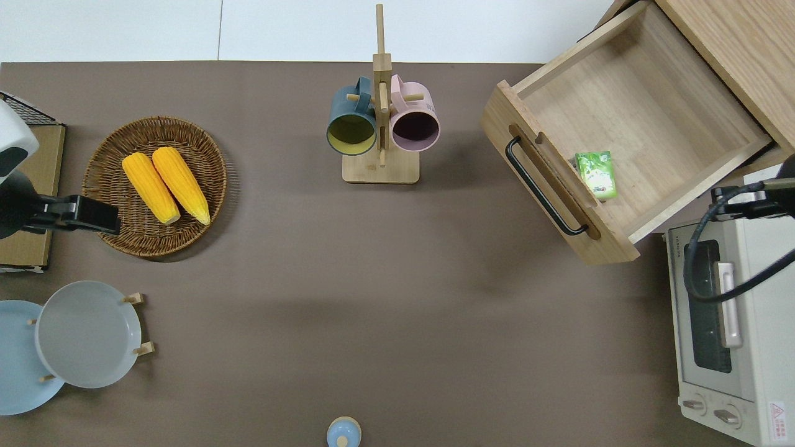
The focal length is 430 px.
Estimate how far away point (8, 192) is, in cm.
38.7
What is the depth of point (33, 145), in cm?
36.2
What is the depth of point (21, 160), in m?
0.362
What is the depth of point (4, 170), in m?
0.356
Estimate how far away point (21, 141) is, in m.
0.351
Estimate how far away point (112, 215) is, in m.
0.480
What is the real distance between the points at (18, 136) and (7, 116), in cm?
2.1
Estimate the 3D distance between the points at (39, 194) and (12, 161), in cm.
10.4
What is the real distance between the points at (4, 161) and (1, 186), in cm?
4.4
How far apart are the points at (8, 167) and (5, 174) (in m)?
0.008
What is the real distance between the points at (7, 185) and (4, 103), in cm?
7.4
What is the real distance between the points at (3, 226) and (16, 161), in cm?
7.7
